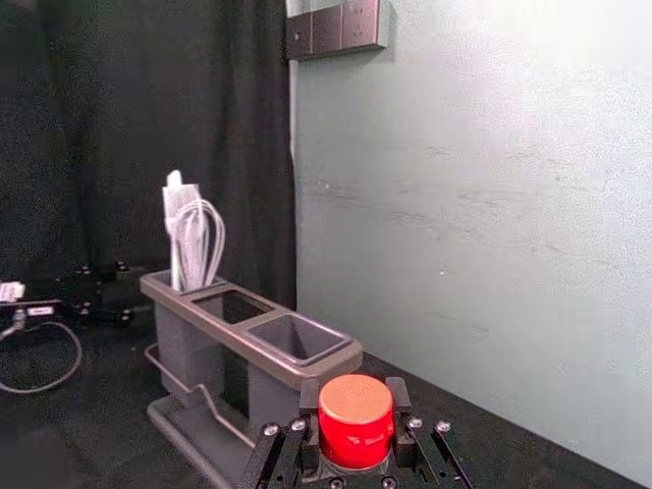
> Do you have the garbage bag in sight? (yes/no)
no
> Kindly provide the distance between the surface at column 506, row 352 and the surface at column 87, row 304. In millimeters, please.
674 millimeters
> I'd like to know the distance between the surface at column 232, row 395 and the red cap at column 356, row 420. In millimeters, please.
385 millimeters
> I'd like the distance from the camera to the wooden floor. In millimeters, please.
I don't see any wooden floor in this image.
